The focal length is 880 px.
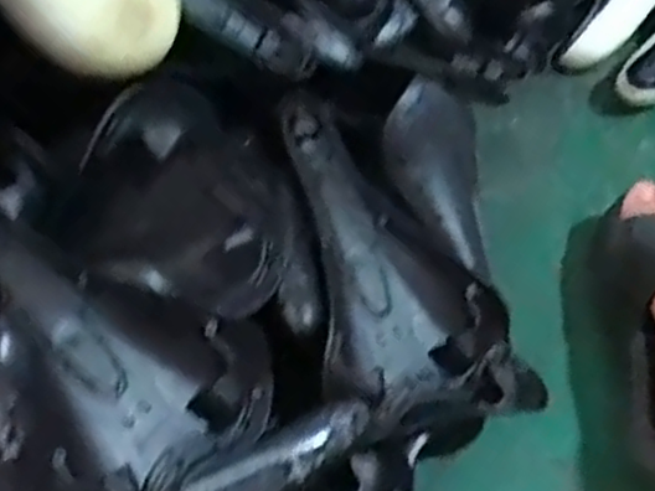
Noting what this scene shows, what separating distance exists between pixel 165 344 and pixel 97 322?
0.042m

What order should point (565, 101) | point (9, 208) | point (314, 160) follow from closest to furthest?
1. point (9, 208)
2. point (314, 160)
3. point (565, 101)

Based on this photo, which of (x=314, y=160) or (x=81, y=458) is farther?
(x=314, y=160)

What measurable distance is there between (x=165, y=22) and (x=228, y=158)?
0.097 m

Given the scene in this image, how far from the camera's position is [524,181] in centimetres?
79.7

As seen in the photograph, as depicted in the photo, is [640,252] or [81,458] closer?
[81,458]

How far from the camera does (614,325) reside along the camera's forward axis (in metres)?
0.669

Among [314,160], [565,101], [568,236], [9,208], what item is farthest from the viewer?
[565,101]

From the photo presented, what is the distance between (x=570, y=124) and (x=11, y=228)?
54.0cm

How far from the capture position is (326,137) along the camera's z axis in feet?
2.179

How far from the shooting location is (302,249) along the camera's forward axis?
608 mm

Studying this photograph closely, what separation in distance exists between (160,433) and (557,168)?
1.531 feet

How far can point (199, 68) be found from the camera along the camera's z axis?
0.604m

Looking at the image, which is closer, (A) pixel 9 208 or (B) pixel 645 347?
(A) pixel 9 208

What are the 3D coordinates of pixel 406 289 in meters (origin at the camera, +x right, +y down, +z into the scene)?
(0.057, 0.032, 0.637)

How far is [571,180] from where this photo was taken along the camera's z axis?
0.809m

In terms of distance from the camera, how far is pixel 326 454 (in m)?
0.552

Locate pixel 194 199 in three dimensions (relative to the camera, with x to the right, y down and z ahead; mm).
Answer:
(-90, -31, 586)

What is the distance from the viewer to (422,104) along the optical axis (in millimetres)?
686

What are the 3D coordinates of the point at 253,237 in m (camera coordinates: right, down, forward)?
(-0.049, -0.005, 0.576)

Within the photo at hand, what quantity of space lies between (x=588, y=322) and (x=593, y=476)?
113 millimetres

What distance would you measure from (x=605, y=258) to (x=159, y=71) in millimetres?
364

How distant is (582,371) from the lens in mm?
665
